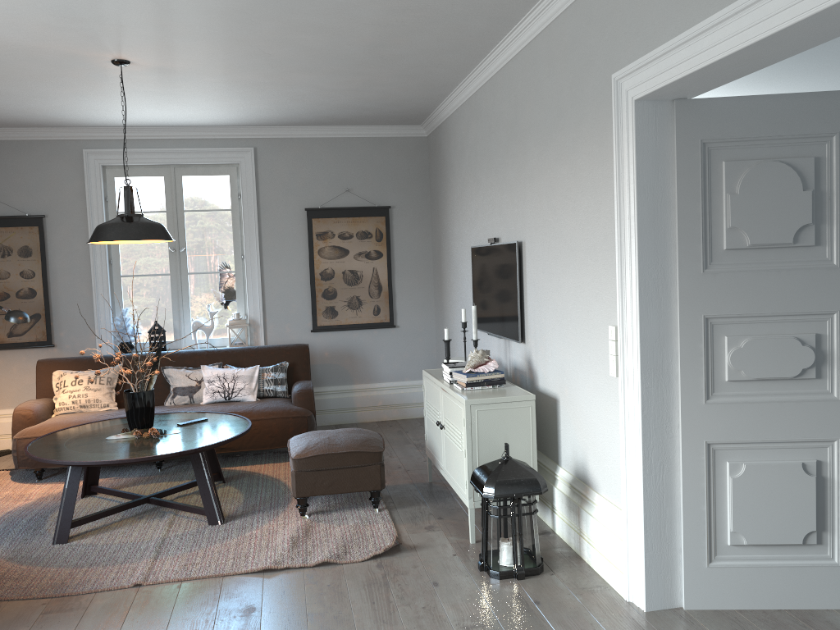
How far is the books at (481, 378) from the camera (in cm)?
410.9
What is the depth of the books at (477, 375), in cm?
411.3
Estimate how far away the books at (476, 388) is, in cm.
412.7
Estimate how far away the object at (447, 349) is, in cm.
453.7
